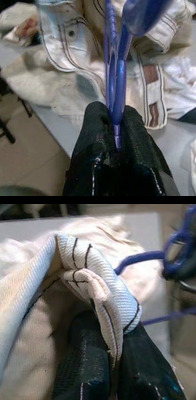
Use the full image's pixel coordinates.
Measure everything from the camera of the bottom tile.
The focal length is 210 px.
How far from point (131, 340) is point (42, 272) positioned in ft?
0.128

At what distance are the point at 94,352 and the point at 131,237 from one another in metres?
0.627

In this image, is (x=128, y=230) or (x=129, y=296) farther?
(x=128, y=230)

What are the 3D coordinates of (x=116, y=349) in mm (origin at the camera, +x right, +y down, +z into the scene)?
(6, 15, 64)

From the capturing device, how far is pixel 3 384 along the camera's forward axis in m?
0.072

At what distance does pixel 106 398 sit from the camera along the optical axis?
0.194ft

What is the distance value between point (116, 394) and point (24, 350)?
0.118 ft

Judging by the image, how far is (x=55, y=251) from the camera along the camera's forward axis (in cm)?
7.7

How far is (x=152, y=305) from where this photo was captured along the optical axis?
0.433 meters

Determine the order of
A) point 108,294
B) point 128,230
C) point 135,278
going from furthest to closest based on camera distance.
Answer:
point 128,230 > point 135,278 > point 108,294

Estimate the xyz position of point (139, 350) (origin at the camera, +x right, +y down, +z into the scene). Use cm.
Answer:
(1.2, 1.4, 6.3)

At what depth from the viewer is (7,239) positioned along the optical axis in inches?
25.69

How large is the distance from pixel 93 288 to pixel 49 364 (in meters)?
0.039

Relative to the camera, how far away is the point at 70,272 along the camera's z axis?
0.074m

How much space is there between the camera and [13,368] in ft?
0.241

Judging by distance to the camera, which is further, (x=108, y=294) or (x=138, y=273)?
(x=138, y=273)

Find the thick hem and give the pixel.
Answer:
(97, 290)

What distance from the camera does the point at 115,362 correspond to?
0.211 ft
